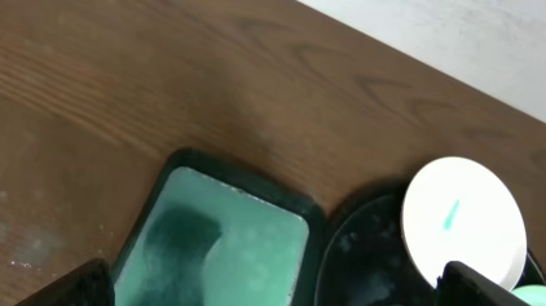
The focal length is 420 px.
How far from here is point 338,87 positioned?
61.1cm

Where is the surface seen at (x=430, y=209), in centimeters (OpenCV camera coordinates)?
(20.0, 7.2, 53.8)

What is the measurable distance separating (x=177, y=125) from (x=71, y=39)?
168 mm

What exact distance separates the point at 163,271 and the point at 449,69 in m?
0.555

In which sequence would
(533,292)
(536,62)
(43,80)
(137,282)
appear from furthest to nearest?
(536,62)
(533,292)
(43,80)
(137,282)

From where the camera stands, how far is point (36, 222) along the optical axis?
1.328ft

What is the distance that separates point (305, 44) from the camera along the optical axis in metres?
0.627

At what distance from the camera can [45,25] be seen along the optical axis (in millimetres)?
498

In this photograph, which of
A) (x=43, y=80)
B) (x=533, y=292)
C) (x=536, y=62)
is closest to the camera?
(x=43, y=80)

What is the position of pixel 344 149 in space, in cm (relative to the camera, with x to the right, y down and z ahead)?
(9.6, -0.6, 56.6)

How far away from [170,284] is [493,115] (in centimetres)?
58.2

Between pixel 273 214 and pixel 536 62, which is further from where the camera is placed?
pixel 536 62

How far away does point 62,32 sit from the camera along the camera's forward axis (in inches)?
19.72

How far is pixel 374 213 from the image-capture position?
20.85 inches

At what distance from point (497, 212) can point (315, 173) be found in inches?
9.88

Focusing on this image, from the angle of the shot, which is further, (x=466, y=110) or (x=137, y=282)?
(x=466, y=110)

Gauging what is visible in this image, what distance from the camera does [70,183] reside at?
1.411ft

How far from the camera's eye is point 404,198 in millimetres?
532

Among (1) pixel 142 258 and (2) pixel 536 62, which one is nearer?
(1) pixel 142 258

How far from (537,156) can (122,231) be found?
2.140ft

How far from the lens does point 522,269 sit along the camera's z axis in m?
0.548

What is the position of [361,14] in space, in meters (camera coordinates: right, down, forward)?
(0.140, -0.218, 0.654)

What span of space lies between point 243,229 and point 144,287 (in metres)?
0.117
